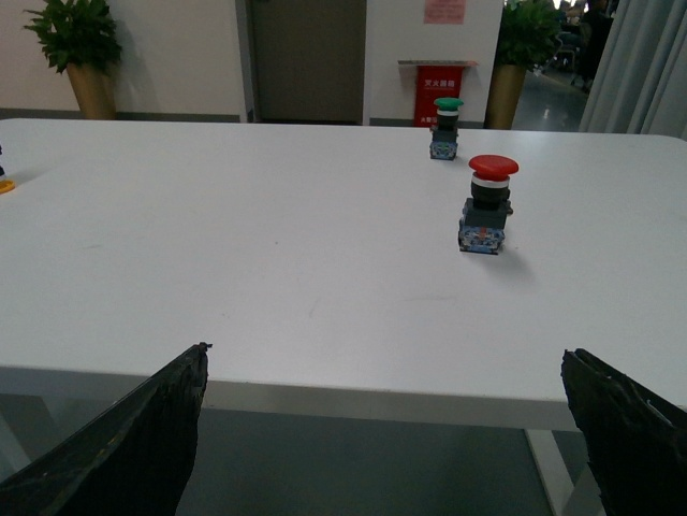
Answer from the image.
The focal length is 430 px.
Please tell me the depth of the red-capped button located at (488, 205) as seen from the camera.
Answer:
About 0.349 meters.
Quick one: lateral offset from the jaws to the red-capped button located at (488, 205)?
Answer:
Right 0.110 meters.
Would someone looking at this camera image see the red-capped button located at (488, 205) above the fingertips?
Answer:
Yes.
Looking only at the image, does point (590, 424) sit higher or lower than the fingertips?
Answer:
Lower.
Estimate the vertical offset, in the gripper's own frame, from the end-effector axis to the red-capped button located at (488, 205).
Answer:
Down 0.065 meters.
